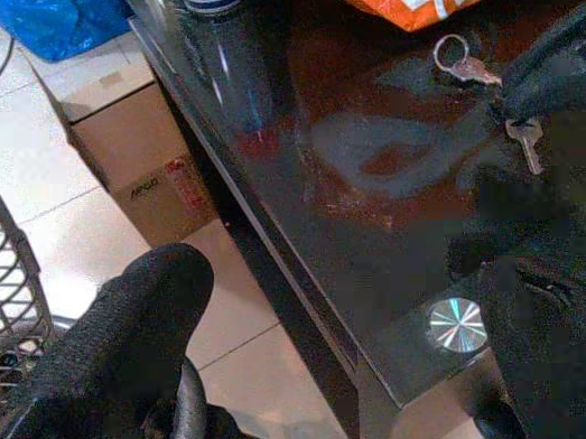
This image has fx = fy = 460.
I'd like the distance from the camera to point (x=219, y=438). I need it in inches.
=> I'd estimate 13.8 inches.
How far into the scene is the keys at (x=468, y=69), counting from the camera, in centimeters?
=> I'd say 30.3 centimeters.
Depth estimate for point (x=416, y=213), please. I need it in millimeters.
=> About 255 millimeters from the camera.
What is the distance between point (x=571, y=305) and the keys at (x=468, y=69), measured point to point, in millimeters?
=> Roughly 267 millimeters.
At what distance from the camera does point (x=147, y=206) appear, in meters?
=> Maybe 0.870 meters.
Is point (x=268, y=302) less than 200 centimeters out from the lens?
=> yes
